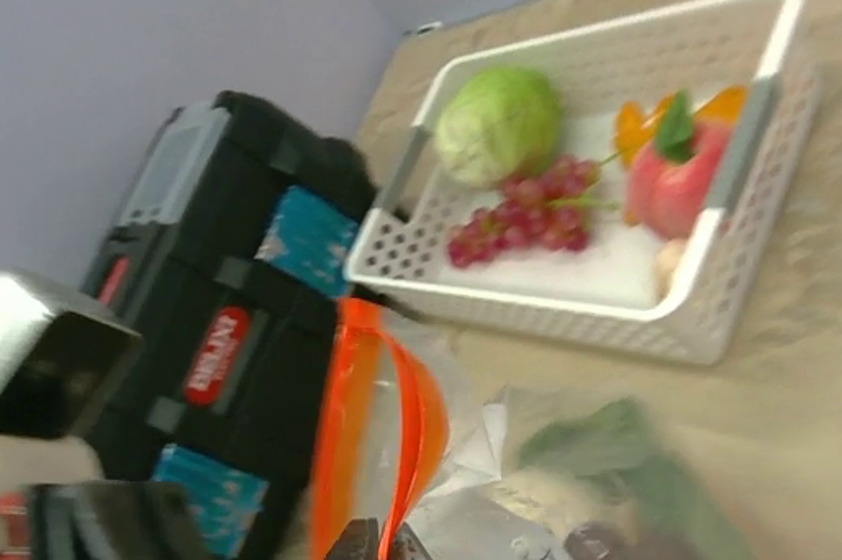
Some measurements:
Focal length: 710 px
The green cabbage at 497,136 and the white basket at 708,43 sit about 14.6cm from each other.
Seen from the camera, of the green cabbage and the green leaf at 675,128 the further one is the green cabbage.
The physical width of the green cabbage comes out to 9.6cm.
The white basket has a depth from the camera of 43.8cm.
